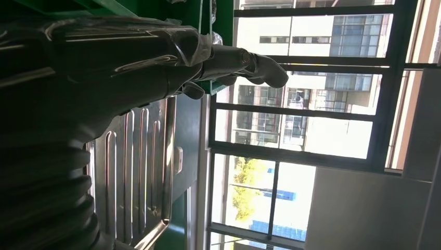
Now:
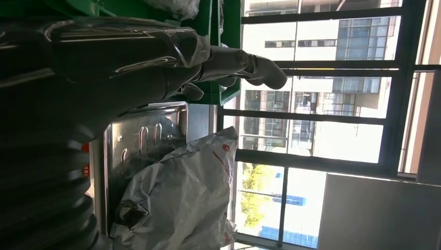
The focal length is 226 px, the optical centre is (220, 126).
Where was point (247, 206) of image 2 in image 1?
[238, 200]
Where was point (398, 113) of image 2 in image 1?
[387, 110]
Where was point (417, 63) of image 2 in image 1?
[407, 62]
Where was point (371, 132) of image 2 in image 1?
[361, 128]
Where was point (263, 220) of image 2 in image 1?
[254, 214]
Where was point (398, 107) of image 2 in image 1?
[388, 104]
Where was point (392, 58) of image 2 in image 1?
[384, 56]
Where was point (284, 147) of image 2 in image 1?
[276, 142]
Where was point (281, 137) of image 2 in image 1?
[273, 132]
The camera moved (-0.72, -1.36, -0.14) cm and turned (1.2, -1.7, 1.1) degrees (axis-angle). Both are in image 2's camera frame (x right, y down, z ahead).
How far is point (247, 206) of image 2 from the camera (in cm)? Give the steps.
Match in image 1: (238, 200)
Lens distortion: small
Without the rotation = (238, 200) rotated by (-1.2, 1.7, -1.1) degrees = (246, 205)
Shift in x = 246 - 247 = -1 px, too small to triangulate
Depth: about 351.3 cm
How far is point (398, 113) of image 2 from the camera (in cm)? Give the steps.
Match in image 1: (387, 110)
Lens distortion: small
Without the rotation = (387, 110) rotated by (-1.2, 1.7, -1.1) degrees = (397, 111)
Shift in y = 111 - 113 = -2 px, too small to triangulate
Depth: about 248.1 cm
